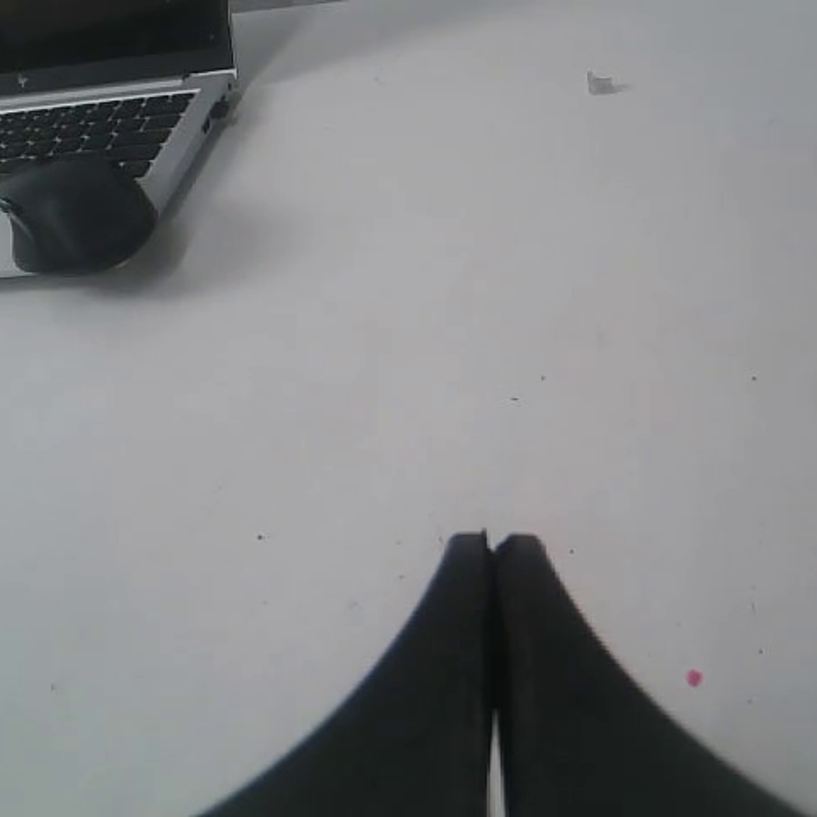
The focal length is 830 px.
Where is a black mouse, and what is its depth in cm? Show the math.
Pixel: (75, 215)
Endpoints: (12, 242), (138, 186)
Apparent size = sqrt((138 - 12)**2 + (242 - 186)**2) = 138 px
Real size ~ 6.2 cm
Depth = focal length * real size / apparent size = 830 * 6.2 / 138 = 37.3 cm
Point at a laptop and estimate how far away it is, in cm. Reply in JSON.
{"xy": [79, 102], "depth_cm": 53.3}
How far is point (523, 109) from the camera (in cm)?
49.0
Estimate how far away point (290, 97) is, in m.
0.54
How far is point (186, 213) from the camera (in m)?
0.44
